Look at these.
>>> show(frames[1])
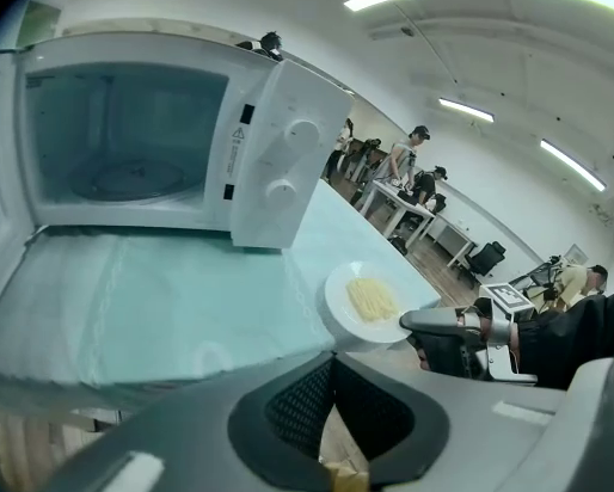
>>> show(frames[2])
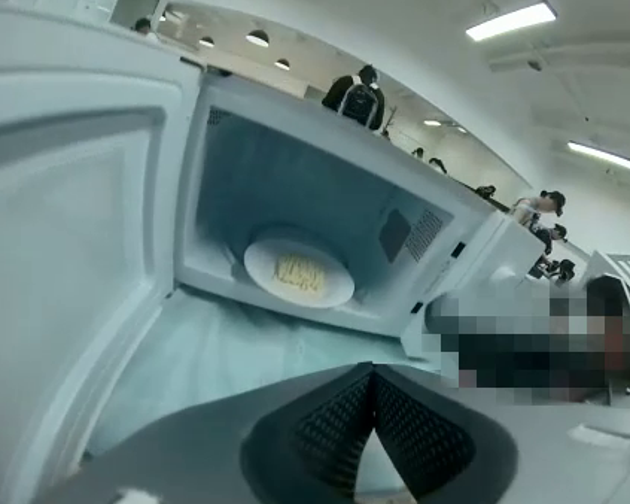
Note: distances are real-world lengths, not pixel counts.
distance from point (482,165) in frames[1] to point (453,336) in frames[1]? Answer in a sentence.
Between point (482,165) in frames[1] and point (453,336) in frames[1], the distance is 522.7 cm.
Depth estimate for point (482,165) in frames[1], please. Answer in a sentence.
Point (482,165) in frames[1] appears at a camera distance of 294.0 cm.
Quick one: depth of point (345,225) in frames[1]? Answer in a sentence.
Measured from the camera, point (345,225) in frames[1] is 54.7 cm away.
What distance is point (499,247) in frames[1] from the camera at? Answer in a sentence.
Looking through the camera, point (499,247) in frames[1] is about 252.3 cm away.
